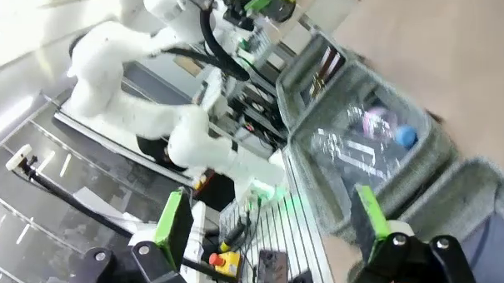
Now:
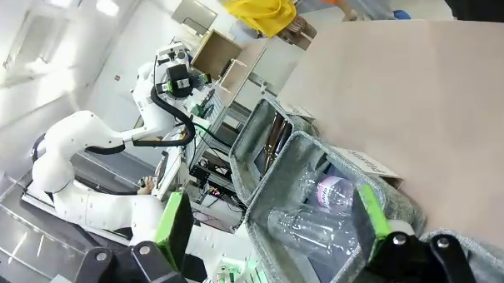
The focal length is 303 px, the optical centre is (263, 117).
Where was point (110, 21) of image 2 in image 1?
out of view
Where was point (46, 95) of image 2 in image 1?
[92, 16]
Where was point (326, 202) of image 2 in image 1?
[371, 131]
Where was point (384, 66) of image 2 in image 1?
[439, 19]
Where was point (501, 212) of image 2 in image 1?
out of view
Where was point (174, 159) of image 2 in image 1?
[214, 89]
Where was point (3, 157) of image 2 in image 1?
[42, 75]
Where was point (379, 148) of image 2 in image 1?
[425, 91]
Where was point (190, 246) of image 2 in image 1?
[225, 166]
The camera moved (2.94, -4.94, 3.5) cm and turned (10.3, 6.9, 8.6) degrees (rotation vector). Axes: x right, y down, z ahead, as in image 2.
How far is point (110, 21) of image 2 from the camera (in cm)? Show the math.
Same point in image 1: out of view, so can't triangulate
Estimated depth ≈ 396.3 cm
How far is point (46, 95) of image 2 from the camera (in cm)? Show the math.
Same point in image 1: (92, 16)
Lens distortion: too large to triangulate
Estimated depth ≈ 305.8 cm
